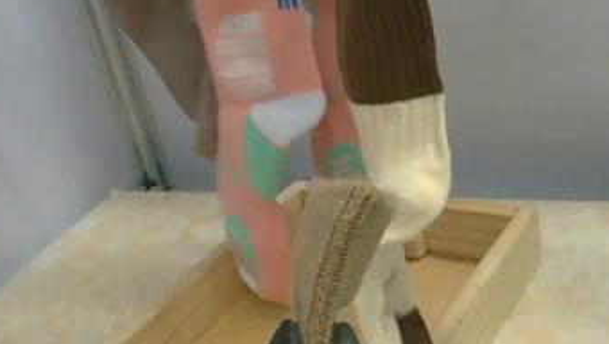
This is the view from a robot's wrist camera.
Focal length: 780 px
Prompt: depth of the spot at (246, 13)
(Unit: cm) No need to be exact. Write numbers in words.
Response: Fifty centimetres.

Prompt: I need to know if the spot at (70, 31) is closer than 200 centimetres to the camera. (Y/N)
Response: Y.

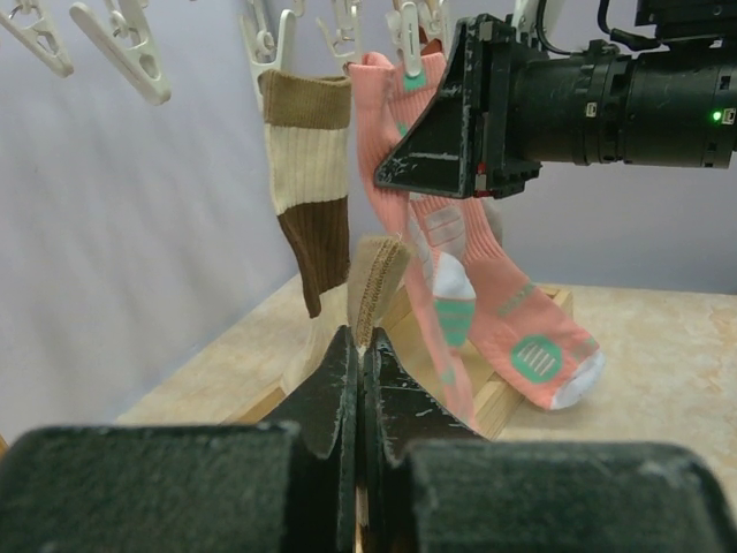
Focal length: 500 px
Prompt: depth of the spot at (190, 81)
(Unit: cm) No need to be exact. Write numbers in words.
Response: Seventy-six centimetres.

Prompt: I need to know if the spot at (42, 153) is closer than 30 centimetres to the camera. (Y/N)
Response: N.

